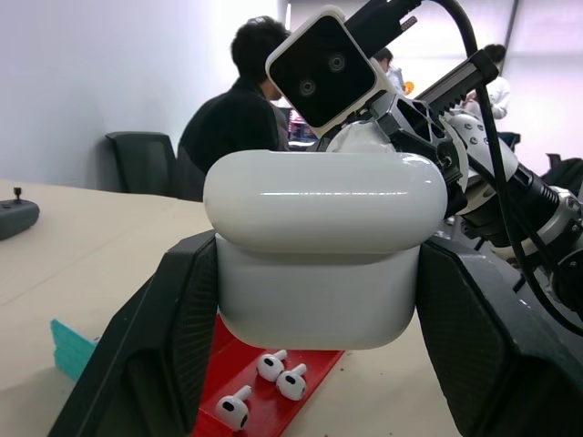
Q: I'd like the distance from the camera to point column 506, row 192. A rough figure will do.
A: Roughly 208 millimetres
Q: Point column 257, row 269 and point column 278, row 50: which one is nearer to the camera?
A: Point column 257, row 269
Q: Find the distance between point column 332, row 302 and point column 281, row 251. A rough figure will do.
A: Roughly 18 millimetres
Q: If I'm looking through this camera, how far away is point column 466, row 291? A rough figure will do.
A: Roughly 69 millimetres
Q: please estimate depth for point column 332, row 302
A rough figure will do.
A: Roughly 86 millimetres
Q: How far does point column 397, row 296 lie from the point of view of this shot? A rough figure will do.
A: Roughly 87 millimetres
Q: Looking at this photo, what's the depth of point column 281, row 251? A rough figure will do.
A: Roughly 83 millimetres
